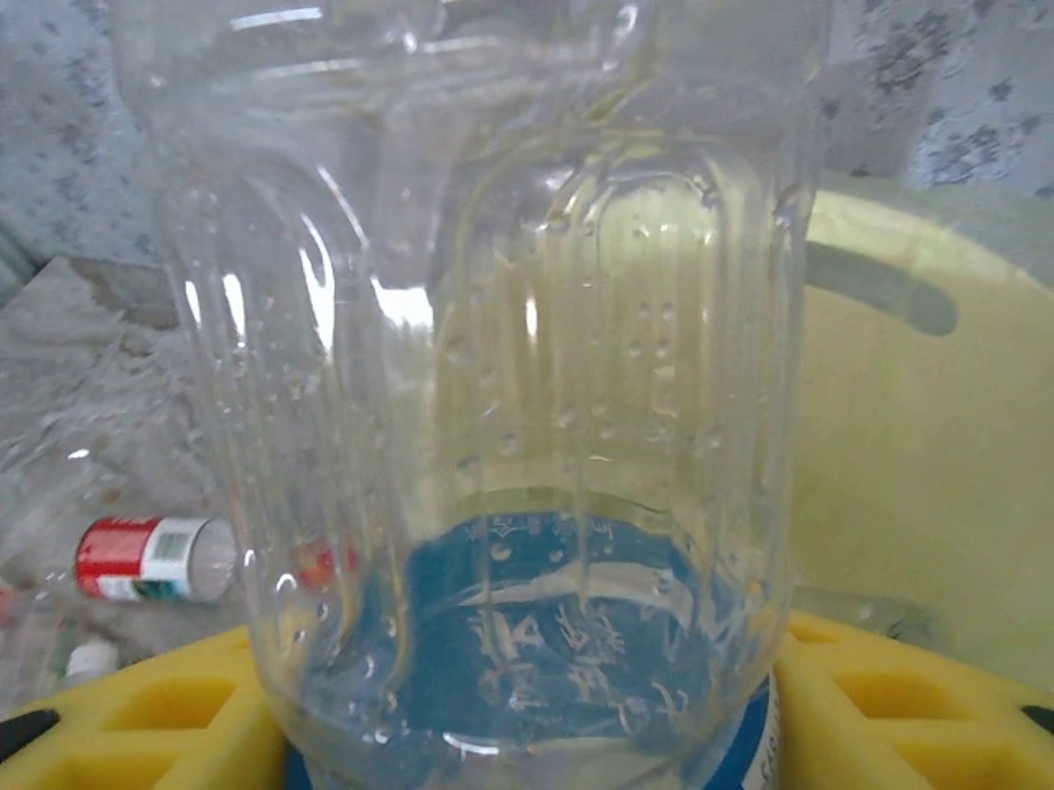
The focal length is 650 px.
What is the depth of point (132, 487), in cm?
57.7
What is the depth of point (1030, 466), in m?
0.27
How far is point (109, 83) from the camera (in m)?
0.55
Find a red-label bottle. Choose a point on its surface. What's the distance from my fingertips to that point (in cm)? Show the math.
Where the fingertips would meet: pixel (536, 639), depth ≈ 9.3 cm
Red-label bottle: pixel (149, 560), depth ≈ 46.7 cm
Forward = object depth - fingertip depth = 46.7 - 9.3 = 37.4 cm
Right of the fingertips ≈ -28.0 cm
Down from the fingertips ≈ 8.5 cm
Total distance = √(forward² + right² + down²) = √(37.4² + (-28.0)² + 8.5²) = 47.5 cm
